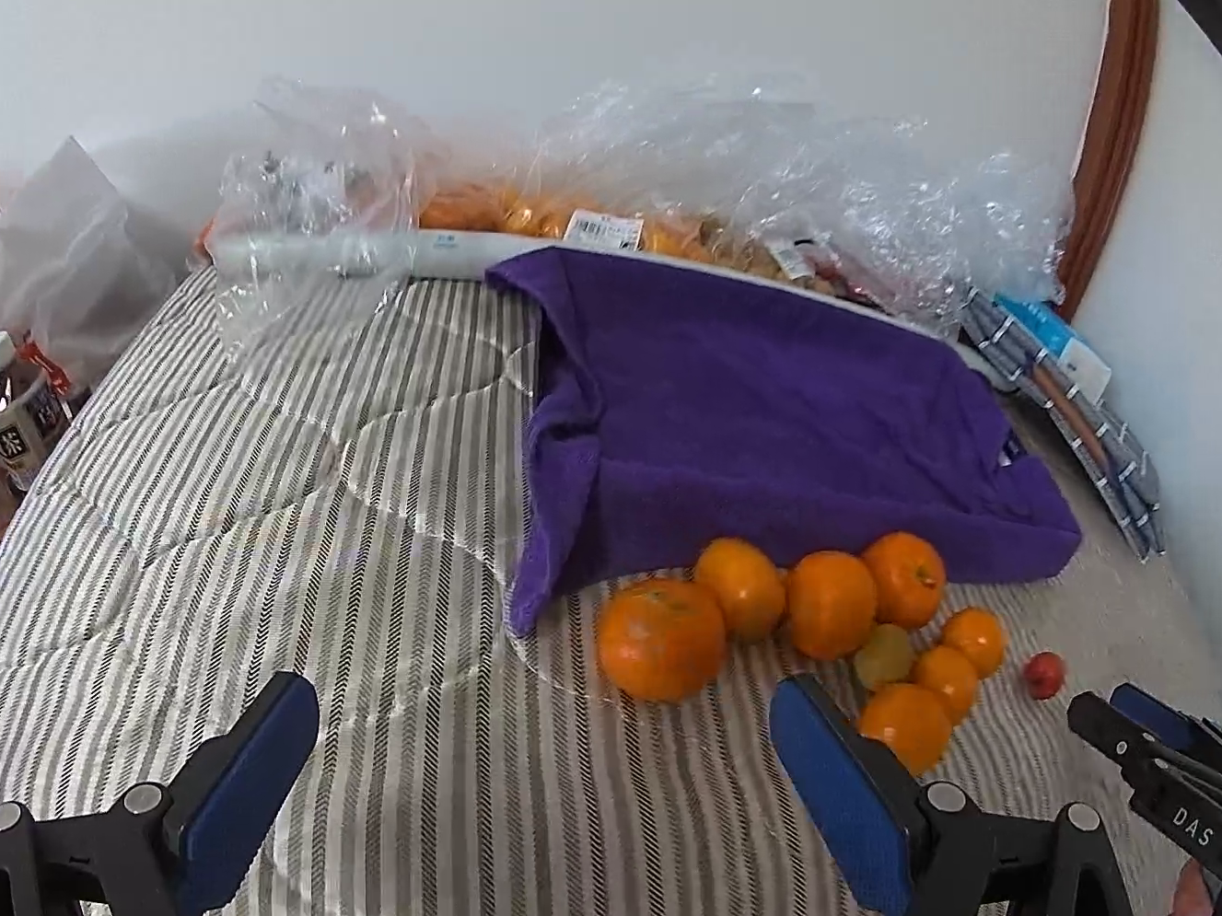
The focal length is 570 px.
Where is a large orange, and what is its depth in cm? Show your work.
Pixel: (659, 633)
Opposite edges: (597, 639), (725, 639)
Span in the image = 725 - 597 = 128 px
Physical span: about 4.1 cm
Distance = focal length * physical span / span in the image = 570 * 4.1 / 128 = 18.3 cm
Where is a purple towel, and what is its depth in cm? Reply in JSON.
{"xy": [701, 405], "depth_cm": 28.7}
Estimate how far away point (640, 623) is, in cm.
16.9
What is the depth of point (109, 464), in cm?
21.8
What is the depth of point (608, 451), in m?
0.252
